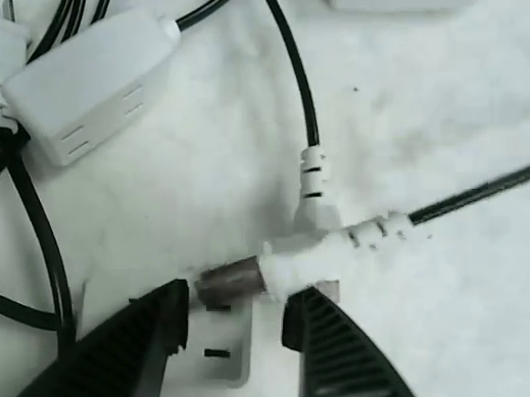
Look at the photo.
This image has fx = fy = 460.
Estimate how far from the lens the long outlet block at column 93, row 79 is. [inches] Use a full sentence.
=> From the viewpoint of this photo, the long outlet block at column 93, row 79 is 5.1in away.
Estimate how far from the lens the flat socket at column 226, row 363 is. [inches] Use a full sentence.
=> From the viewpoint of this photo, the flat socket at column 226, row 363 is 5.5in away.
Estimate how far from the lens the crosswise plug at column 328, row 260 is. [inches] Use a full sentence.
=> From the viewpoint of this photo, the crosswise plug at column 328, row 260 is 5.0in away.
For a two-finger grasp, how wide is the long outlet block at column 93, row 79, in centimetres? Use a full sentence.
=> The long outlet block at column 93, row 79 is roughly 3.1cm across.
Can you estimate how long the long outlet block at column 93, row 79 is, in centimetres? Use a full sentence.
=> The actual length of the long outlet block at column 93, row 79 is close to 5.5cm.
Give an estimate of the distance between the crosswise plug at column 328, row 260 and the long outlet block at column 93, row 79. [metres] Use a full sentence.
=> The 3D distance between the crosswise plug at column 328, row 260 and the long outlet block at column 93, row 79 comes to 0.082m.
